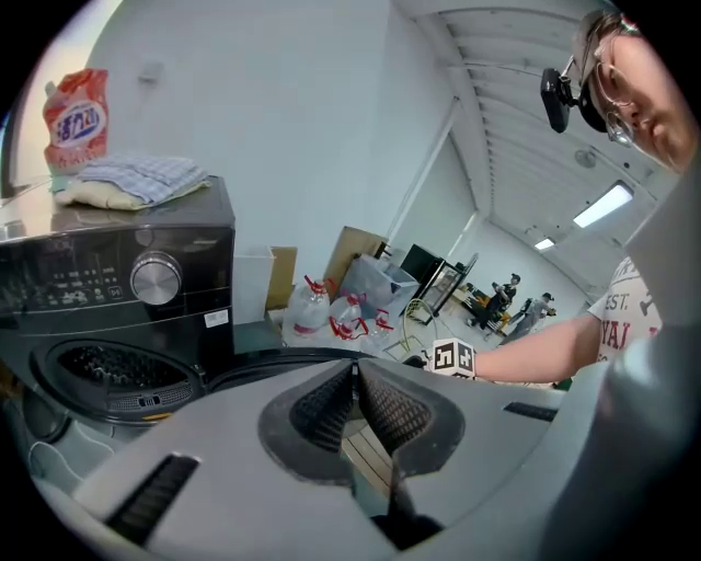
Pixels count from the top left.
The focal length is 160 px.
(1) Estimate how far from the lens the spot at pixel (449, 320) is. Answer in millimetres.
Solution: Approximately 3060 mm.
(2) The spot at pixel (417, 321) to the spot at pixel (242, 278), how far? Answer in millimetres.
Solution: Approximately 2412 mm.
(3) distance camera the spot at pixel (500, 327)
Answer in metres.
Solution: Approximately 3.524 m.
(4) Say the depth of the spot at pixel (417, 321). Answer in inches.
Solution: Approximately 96.2 in.
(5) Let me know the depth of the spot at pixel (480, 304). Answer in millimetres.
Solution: Approximately 3953 mm.
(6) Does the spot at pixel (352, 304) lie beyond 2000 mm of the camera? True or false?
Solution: False.
